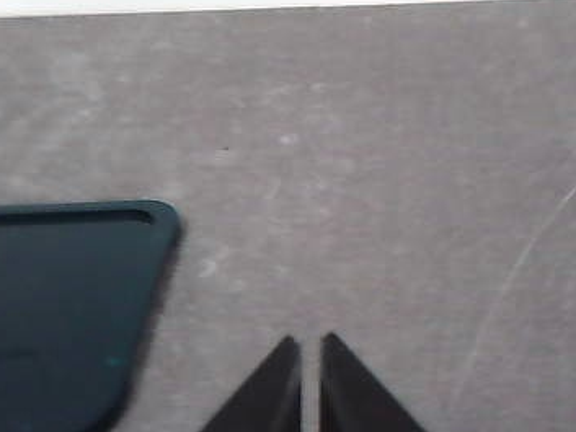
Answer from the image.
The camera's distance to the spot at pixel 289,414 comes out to 4 inches.
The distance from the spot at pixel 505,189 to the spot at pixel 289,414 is 13 inches.
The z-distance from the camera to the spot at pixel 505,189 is 16 inches.
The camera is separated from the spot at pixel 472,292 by 13 inches.
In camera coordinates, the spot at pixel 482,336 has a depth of 12 inches.
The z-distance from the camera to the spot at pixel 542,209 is 15 inches.
